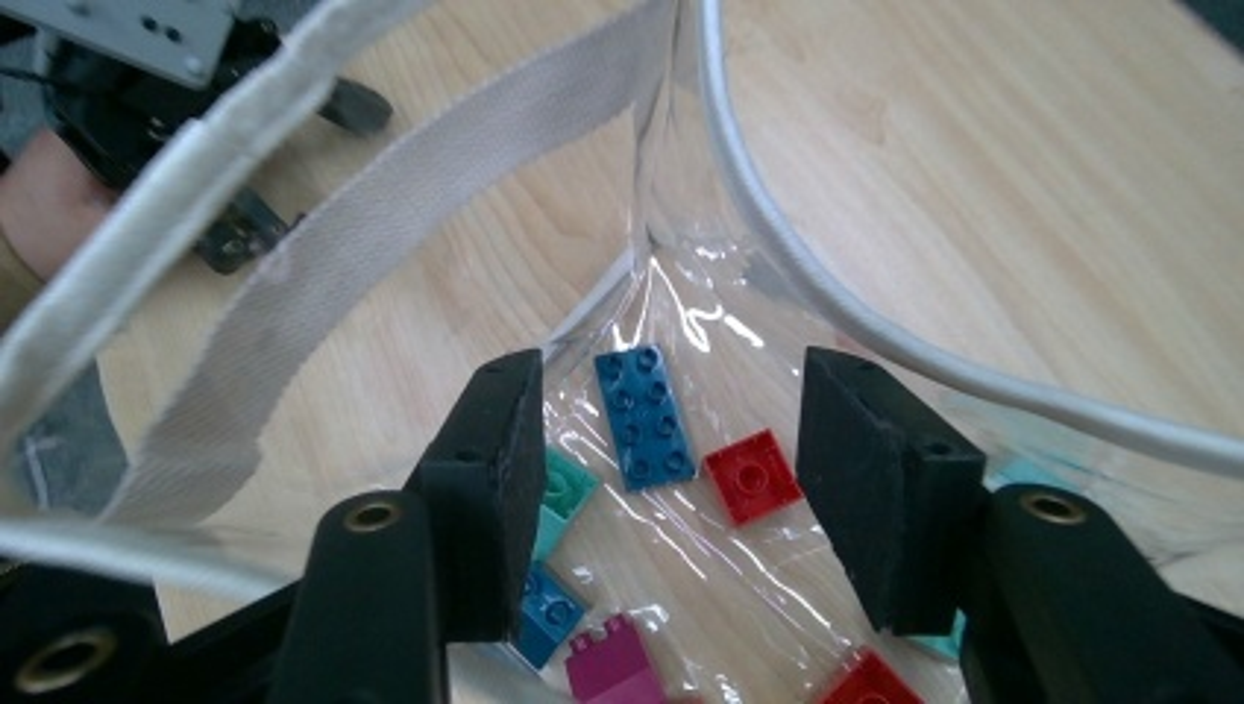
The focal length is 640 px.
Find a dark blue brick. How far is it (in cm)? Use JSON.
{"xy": [638, 394], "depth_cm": 28.6}
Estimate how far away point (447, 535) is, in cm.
7.3
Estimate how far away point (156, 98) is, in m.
0.255
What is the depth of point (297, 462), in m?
0.305
